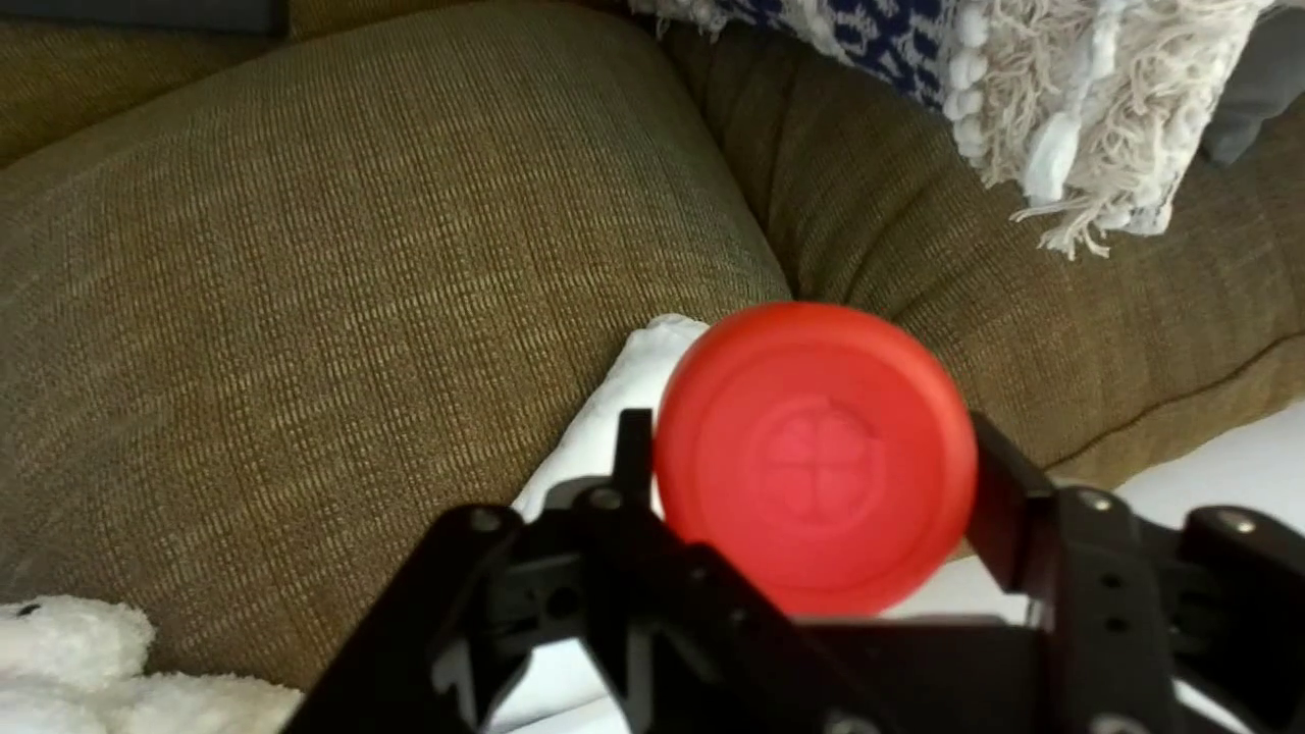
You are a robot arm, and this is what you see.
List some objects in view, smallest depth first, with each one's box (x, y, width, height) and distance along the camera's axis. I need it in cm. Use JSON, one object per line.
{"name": "white plush toy", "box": [0, 596, 301, 138], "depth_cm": 31.2}
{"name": "fringed woven blanket", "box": [631, 0, 642, 258], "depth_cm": 31.3}
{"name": "white cloth", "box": [490, 315, 815, 419], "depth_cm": 39.4}
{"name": "brown couch cushion", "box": [0, 3, 788, 682], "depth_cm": 39.6}
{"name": "gray fabric", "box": [1202, 8, 103, 157], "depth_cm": 47.1}
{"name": "brown couch cushion", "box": [0, 0, 468, 168], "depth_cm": 48.5}
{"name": "brown couch cushion", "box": [667, 28, 638, 458], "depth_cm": 50.4}

